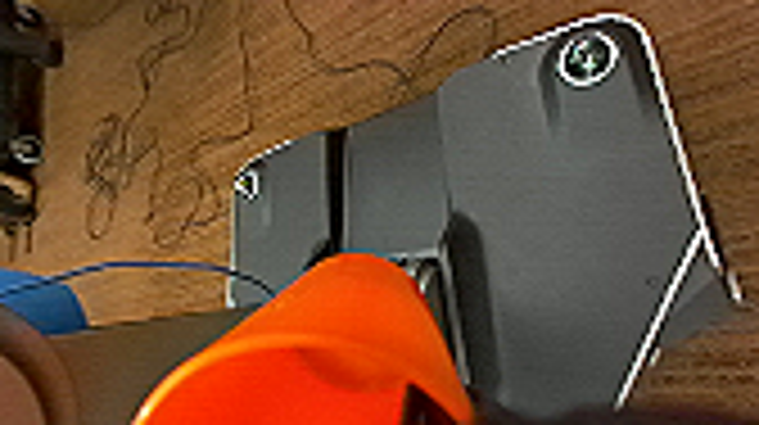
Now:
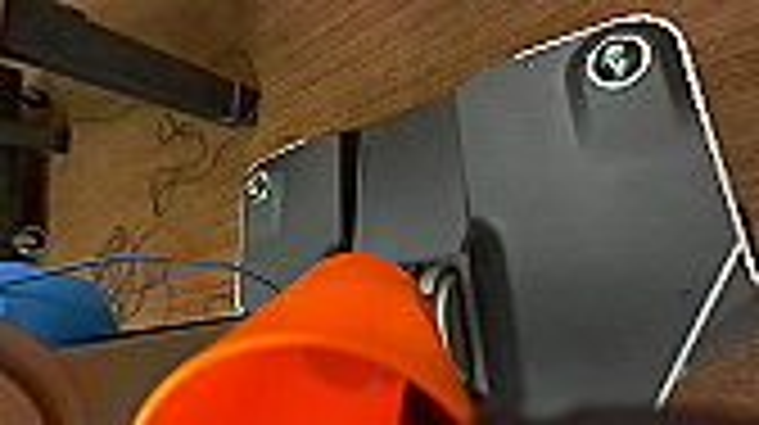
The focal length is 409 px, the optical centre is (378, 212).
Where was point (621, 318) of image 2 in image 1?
[591, 306]
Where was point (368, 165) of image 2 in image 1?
[354, 163]
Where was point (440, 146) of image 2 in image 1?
[423, 144]
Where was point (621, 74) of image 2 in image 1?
[589, 71]
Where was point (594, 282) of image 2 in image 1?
[566, 272]
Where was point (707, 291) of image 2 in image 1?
[671, 275]
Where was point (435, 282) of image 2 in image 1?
[417, 272]
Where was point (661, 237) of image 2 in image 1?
[628, 228]
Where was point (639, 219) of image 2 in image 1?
[607, 211]
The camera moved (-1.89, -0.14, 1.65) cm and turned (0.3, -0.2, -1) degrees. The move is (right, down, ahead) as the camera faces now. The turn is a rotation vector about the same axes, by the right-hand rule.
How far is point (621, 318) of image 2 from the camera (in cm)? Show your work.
In image 1: (591, 306)
Lens distortion: small
With the camera's turn undone = (591, 306) rotated by (-0.3, 0.2, 1) degrees = (591, 312)
Disparity in x = 591 − 621 = -30 px
Pixels from centre = 591 − 378 = 213 px
Depth = (focal length × move right − pixels from centre × move ahead) / disparity = (409 × (-1.89) − 213 × 1.65) / (-30) = (-773.01 − 351.45) / (-30) = -1124.46 / (-30) = 37.5 cm
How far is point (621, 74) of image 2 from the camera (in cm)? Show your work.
In image 1: (589, 71)
Lens distortion: small
With the camera's turn undone = (589, 71) rotated by (-0.3, 0.2, 1) degrees = (593, 77)
Disparity in x = 593 − 621 = -28 px
Pixels from centre = 593 − 378 = 215 px
Depth = (focal length × move right − pixels from centre × move ahead) / disparity = (409 × (-1.89) − 215 × 1.65) / (-28) = (-773.01 − 354.75) / (-28) = -1127.76 / (-28) = 40.3 cm
